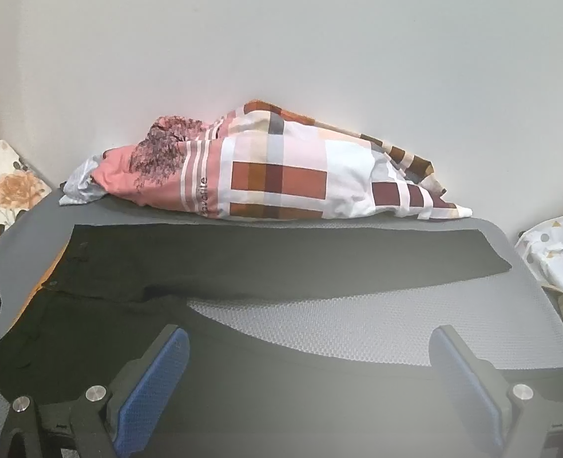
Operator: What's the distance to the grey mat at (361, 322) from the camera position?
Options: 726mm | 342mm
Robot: 342mm
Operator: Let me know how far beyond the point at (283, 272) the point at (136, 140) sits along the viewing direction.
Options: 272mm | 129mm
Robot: 272mm
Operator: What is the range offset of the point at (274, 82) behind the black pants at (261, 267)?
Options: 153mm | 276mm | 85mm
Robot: 153mm
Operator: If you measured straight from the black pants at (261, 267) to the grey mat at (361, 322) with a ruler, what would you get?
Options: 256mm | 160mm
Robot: 160mm
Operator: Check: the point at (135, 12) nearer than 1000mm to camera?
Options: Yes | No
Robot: Yes
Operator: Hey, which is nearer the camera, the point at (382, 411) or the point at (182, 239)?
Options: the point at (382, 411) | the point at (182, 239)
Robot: the point at (382, 411)
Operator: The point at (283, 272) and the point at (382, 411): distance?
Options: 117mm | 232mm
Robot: 232mm
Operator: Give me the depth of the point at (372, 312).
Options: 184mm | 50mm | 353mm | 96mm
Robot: 353mm
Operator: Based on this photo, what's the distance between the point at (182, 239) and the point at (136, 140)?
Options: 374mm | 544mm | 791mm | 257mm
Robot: 374mm
